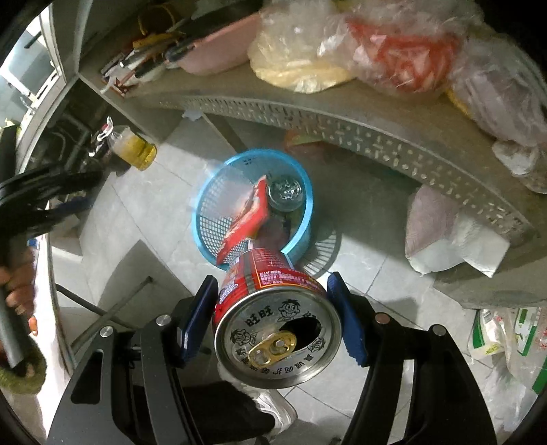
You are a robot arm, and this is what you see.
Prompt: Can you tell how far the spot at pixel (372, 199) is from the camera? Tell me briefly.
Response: Looks like 518 millimeters.

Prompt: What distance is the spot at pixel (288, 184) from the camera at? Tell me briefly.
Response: Looks like 378 millimeters.

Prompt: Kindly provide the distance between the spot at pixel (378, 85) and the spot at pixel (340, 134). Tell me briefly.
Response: Straight line: 80 millimeters.

